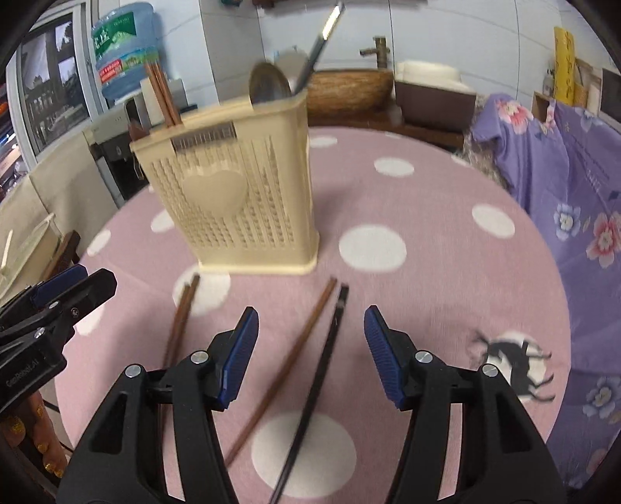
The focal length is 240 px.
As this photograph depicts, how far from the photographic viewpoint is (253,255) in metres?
0.222

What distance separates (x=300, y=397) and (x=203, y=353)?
105 millimetres

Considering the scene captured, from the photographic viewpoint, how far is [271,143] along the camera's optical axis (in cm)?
13.9

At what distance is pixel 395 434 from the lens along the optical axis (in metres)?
0.118

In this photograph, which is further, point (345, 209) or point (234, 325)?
point (345, 209)

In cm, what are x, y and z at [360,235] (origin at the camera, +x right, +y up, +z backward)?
(5.4, 1.6, -26.0)

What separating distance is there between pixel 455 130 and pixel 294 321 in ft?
2.045

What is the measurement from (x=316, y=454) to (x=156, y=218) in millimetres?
407

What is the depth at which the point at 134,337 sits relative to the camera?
0.189 metres

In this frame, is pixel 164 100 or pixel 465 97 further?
pixel 465 97

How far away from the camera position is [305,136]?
164 millimetres

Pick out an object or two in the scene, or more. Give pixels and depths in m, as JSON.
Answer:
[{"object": "cream slotted utensil holder", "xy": [233, 194], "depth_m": 0.170}, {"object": "brown chopstick", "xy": [287, 368], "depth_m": 0.164}, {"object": "black chopstick", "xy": [322, 372], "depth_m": 0.159}]

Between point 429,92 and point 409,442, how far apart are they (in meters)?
0.636

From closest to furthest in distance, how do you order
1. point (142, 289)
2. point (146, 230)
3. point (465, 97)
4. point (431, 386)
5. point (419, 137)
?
point (431, 386)
point (142, 289)
point (146, 230)
point (465, 97)
point (419, 137)

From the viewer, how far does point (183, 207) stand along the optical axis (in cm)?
18.4

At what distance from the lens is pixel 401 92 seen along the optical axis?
1.605 ft

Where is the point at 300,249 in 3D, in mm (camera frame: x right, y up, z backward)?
(-9, 1, -211)

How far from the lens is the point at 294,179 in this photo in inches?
6.31
